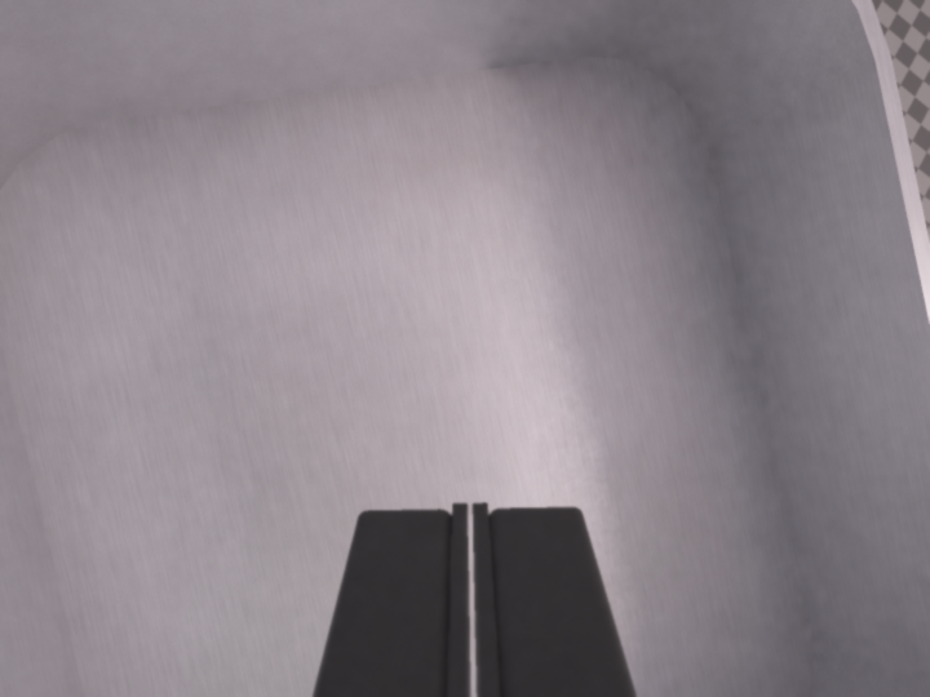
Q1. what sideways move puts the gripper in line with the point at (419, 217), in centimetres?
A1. 1.8 to the left

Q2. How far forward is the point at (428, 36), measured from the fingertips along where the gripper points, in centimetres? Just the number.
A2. 15.7

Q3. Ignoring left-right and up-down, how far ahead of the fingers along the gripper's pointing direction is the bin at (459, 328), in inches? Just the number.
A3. 6.0

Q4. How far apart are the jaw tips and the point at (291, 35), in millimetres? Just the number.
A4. 166

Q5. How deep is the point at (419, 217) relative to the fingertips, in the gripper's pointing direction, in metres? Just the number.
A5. 0.165

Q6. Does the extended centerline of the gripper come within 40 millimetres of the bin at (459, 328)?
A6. Yes.

